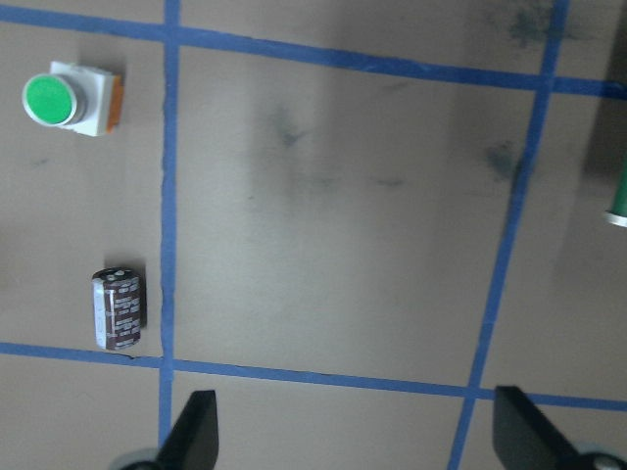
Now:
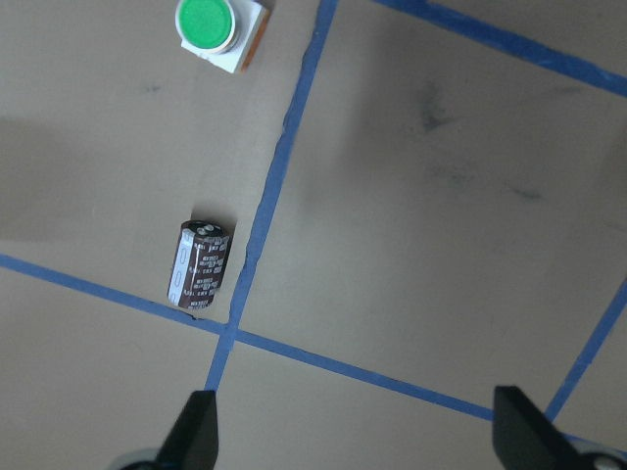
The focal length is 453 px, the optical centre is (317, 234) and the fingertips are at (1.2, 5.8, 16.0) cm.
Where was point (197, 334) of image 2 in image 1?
[138, 372]
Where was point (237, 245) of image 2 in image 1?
[152, 283]
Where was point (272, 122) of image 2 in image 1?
[152, 169]
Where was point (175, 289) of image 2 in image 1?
[100, 334]
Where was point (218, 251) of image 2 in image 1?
[130, 292]
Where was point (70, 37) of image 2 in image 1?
out of view
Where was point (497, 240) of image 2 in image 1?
[377, 228]
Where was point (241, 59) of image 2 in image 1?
[101, 122]
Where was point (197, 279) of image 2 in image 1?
[116, 321]
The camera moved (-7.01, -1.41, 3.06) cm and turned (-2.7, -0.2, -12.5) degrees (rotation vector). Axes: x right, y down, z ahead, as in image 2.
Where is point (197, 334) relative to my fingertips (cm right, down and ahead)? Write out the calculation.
Same point in image 1: (138, 372)
Lens distortion: small
With the camera's turn undone = (138, 372) rotated by (2.7, 0.2, 12.5) degrees = (119, 308)
Disparity in x = 119 - 197 = -78 px
Pixels from centre = 119 - 317 = -198 px
Depth = (focal length * move right - pixels from centre * move ahead) / disparity = (453 * (-7.01) - (-198) * 3.06) / (-78) = (-3175.53 - (-605.88)) / (-78) = -2569.65 / (-78) = 32.9 cm
Right of the camera = (x - centre x) * depth / focal length = (197 - 317) * 32.9 / 453 = -8.7 cm
Down from the camera = (y - centre y) * depth / focal length = (334 - 234) * 32.9 / 453 = 7.3 cm
From the fingertips = (right, down, depth) - fingertips = (-8.7, 7.3, 32.9) - (1.2, 5.8, 16.0) = (-9.9, 1.5, 16.9) cm
Between the fingers? no
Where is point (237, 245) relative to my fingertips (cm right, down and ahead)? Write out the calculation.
Same point in image 1: (152, 283)
Lens distortion: small
With the camera's turn undone = (152, 283) rotated by (2.7, 0.2, 12.5) degrees = (150, 225)
Disparity in x = 150 - 237 = -87 px
Pixels from centre = 150 - 317 = -167 px
Depth = (focal length * move right - pixels from centre * move ahead) / disparity = (453 * (-7.01) - (-167) * 3.06) / (-87) = (-3175.53 - (-511.02)) / (-87) = -2664.51 / (-87) = 30.6 cm
Right of the camera = (x - centre x) * depth / focal length = (237 - 317) * 30.6 / 453 = -5.4 cm
Down from the camera = (y - centre y) * depth / focal length = (245 - 234) * 30.6 / 453 = 0.7 cm
From the fingertips = (right, down, depth) - fingertips = (-5.4, 0.7, 30.6) - (1.2, 5.8, 16.0) = (-6.6, -5.1, 14.6) cm
Between the fingers? no
